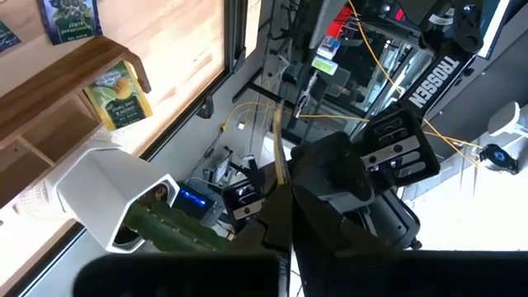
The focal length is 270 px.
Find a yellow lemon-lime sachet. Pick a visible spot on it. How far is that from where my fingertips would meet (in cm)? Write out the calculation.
Where the fingertips would meet: pixel (295, 195), depth ≈ 10.9 cm
Yellow lemon-lime sachet: pixel (114, 93), depth ≈ 36.4 cm
Forward = object depth - fingertip depth = 36.4 - 10.9 = 25.5 cm
Right of the fingertips ≈ -22.5 cm
Down from the fingertips ≈ -9.6 cm
Straight-line distance = sqrt(forward^2 + right^2 + down^2) = sqrt(25.5^2 + (-22.5)^2 + (-9.6)^2) = 35.3 cm
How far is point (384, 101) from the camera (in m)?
4.337
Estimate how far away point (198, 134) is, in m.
3.076
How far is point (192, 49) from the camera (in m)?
0.564
